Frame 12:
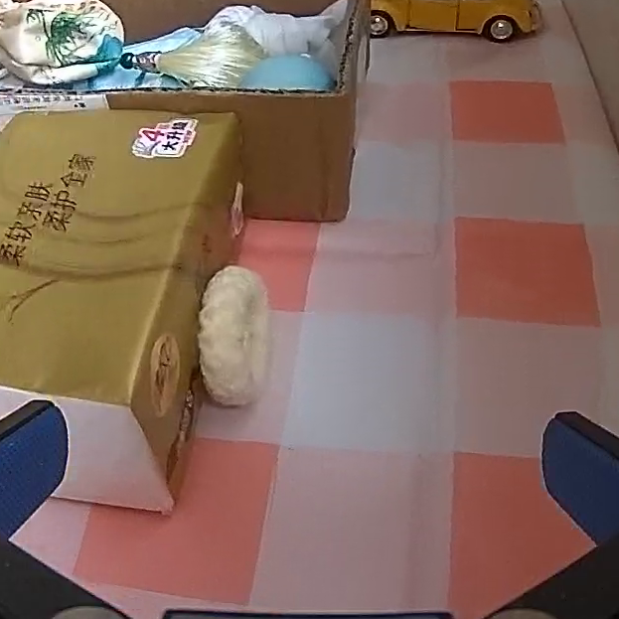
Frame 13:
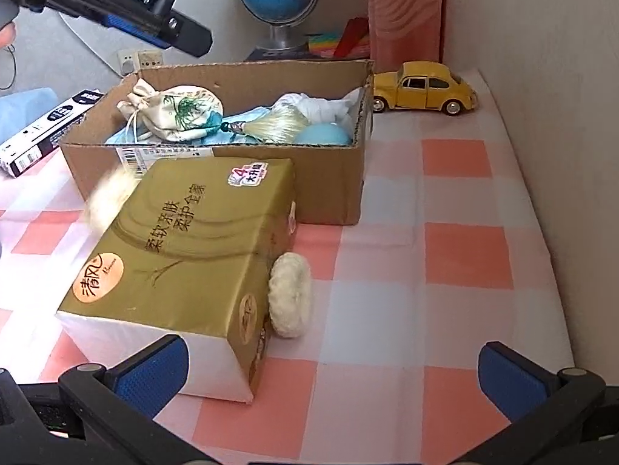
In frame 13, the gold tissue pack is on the left.
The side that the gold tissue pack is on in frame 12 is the left.
